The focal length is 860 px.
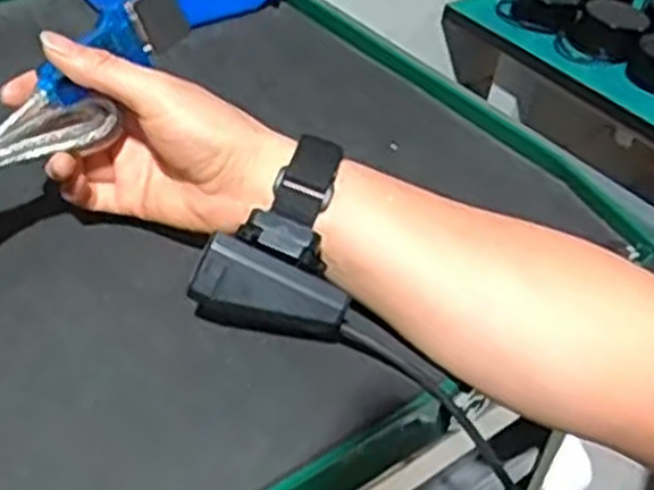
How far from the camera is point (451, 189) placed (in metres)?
0.553

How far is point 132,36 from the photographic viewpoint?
0.442 meters

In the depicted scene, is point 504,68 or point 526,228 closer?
point 526,228

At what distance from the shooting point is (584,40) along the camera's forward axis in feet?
3.104

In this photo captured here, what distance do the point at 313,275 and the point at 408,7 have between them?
705 mm

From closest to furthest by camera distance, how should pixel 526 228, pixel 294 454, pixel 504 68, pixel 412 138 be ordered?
pixel 294 454, pixel 526 228, pixel 412 138, pixel 504 68

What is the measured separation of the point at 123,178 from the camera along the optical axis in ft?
1.495

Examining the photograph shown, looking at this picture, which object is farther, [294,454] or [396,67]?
[396,67]

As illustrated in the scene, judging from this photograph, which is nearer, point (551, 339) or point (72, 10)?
point (551, 339)

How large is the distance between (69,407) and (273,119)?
0.274 meters

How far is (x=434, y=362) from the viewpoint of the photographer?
41.4 centimetres

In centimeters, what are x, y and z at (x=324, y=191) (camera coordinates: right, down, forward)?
(-0.2, -2.6, 40.9)

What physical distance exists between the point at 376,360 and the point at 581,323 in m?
0.093

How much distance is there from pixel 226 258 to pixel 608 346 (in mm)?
169

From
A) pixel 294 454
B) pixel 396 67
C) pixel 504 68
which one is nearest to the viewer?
pixel 294 454

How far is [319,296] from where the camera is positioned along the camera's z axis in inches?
15.40

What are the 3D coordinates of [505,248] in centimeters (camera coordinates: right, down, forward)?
(8.1, 0.2, 40.5)

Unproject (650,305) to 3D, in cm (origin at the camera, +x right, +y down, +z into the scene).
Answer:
(14.2, 2.7, 39.6)

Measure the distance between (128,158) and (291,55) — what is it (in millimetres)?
231

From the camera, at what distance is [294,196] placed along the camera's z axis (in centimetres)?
41.1

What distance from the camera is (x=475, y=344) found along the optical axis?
0.399 m

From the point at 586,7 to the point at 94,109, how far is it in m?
0.699

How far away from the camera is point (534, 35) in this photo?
958 mm
